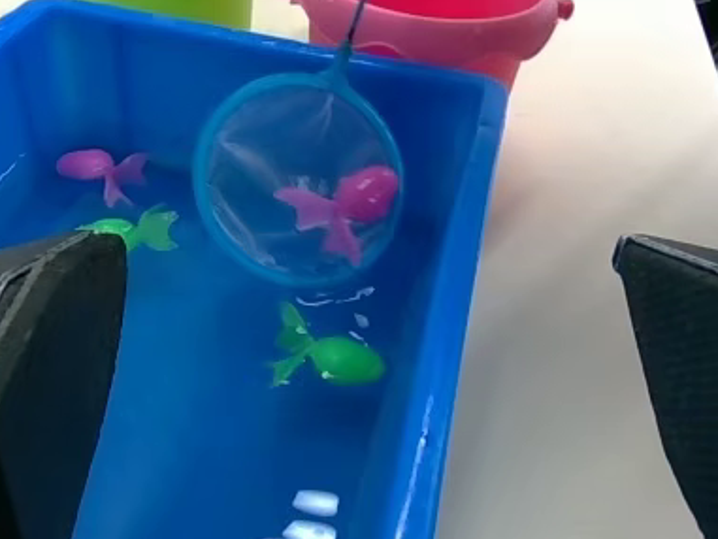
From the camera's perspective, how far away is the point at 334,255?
0.263m

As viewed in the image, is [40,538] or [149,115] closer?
[40,538]

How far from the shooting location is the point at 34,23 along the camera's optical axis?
0.287 meters

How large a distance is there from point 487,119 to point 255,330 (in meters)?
0.110

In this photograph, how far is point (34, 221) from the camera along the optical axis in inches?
11.62

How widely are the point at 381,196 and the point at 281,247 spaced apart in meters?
0.039

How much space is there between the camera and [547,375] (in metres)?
0.270

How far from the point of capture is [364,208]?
260 mm

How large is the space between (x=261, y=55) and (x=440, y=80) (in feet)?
0.225

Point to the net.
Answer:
[294, 183]

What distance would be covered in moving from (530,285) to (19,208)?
0.698 feet

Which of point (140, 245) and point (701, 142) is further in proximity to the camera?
point (701, 142)

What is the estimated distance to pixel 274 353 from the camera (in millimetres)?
254

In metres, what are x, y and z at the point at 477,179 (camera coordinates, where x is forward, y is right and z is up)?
(0.239, 0.038, 0.028)

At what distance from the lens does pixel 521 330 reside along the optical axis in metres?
0.287

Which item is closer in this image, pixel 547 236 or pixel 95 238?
pixel 95 238

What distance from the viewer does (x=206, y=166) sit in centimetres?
25.2

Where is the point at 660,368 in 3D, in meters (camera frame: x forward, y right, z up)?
(0.091, 0.037, -0.012)
